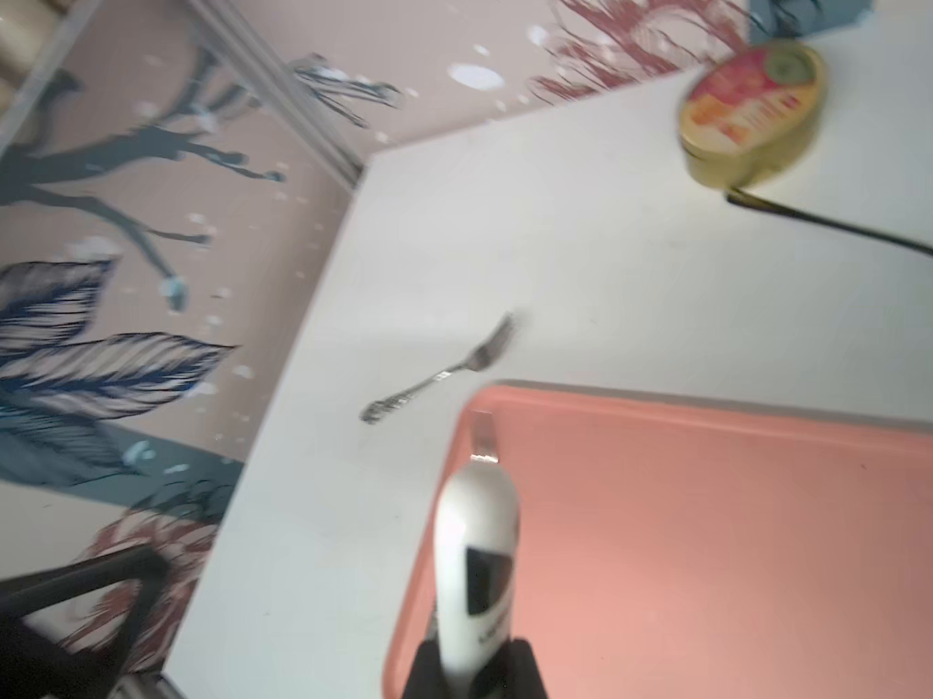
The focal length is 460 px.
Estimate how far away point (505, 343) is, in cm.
44.1
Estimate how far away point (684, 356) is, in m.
0.35
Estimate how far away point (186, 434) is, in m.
0.60
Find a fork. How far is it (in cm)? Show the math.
Location: (483, 356)
Edge pixels: (371, 423), (515, 328)
Size in pixels = sqrt((515 - 371)^2 + (423 - 328)^2) = 173 px
Real size: about 18.1 cm
Depth = focal length * real size / size in pixels = 460 * 18.1 / 173 = 48.1 cm
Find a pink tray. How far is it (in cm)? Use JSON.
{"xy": [815, 612], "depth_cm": 25.8}
